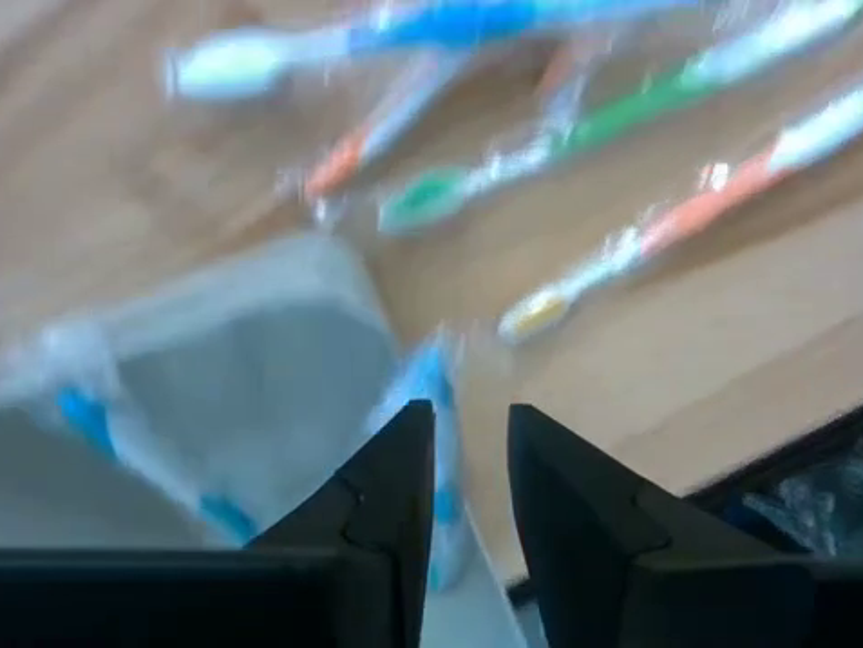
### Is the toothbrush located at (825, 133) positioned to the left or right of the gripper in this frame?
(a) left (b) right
b

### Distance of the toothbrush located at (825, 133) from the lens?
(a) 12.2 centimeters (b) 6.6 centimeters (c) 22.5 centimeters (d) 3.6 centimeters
c

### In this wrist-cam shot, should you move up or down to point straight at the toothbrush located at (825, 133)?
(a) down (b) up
b

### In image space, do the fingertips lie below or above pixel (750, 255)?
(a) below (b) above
a

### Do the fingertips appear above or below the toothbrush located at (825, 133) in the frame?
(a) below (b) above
a

